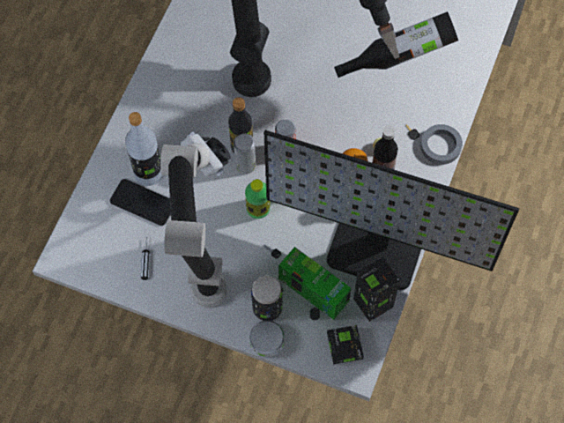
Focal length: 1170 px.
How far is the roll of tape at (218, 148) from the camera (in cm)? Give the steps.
Actual span ≈ 6.6 cm
Edge pixels: (210, 138), (227, 159)
Span in pixels = sqrt((227 - 210)^2 + (159 - 138)^2) = 27 px
Depth = focal length * actual span / span in pixels = 1170 * 6.6 / 27 = 286.0 cm
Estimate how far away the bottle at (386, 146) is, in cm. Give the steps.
Actual span ≈ 5.7 cm
Edge pixels: (375, 144), (398, 148)
Span in pixels = sqrt((398 - 375)^2 + (148 - 144)^2) = 23 px
Depth = focal length * actual span / span in pixels = 1170 * 5.7 / 23 = 290.0 cm
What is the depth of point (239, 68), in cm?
314.9
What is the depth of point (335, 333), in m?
2.85
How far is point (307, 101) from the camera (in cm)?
314.5
